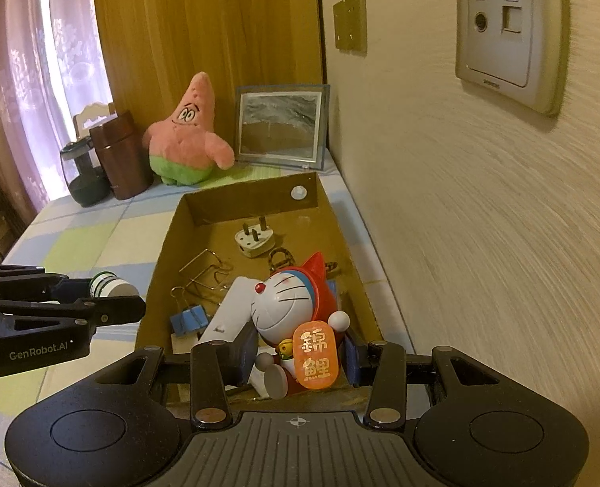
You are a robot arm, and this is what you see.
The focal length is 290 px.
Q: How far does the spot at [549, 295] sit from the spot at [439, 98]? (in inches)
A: 6.0 in
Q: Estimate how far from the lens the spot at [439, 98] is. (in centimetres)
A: 18.2 cm
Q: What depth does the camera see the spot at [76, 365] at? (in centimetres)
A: 27.9 cm
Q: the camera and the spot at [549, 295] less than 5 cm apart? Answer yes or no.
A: no
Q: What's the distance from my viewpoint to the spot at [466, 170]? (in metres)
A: 0.168 m
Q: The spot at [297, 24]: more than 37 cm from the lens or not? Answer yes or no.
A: yes
